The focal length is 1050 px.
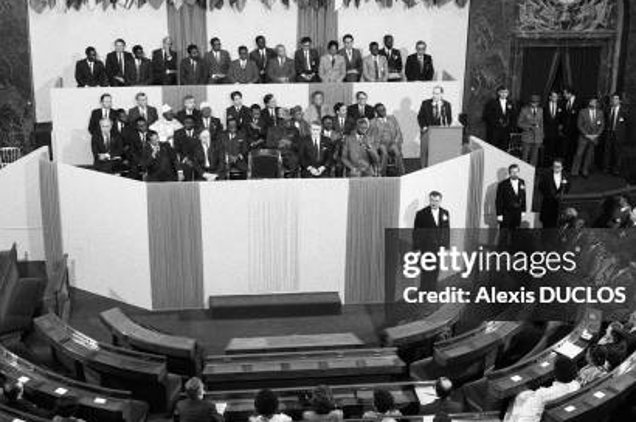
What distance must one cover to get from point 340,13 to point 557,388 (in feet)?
33.0

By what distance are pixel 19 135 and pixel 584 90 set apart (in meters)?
10.5

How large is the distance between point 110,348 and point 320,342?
8.54 feet

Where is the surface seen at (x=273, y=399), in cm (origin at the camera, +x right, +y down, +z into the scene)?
(-41, 173, 973)

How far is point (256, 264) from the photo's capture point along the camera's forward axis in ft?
47.9

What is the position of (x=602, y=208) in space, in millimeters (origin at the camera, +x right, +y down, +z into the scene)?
(4311, -38, 15981)

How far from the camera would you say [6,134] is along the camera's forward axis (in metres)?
18.6

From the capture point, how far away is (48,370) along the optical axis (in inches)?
480

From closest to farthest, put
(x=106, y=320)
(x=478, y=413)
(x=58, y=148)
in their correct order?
(x=478, y=413) < (x=106, y=320) < (x=58, y=148)

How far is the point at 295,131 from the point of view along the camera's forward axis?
1577 cm

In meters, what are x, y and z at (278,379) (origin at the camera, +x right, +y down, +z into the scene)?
(-0.46, 1.93, 12.14)

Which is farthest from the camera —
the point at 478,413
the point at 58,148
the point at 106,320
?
the point at 58,148

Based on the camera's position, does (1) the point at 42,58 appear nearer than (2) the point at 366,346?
No

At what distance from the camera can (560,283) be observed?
1433 cm

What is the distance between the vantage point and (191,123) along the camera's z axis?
15321 mm

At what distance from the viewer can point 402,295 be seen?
15020 millimetres

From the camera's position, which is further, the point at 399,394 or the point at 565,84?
the point at 565,84

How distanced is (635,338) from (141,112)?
8256 millimetres

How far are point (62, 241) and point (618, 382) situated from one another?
319 inches

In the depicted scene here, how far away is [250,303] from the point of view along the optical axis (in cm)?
1446

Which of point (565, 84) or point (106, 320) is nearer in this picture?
point (106, 320)

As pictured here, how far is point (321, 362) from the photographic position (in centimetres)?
1229

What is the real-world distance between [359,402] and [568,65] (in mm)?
10590
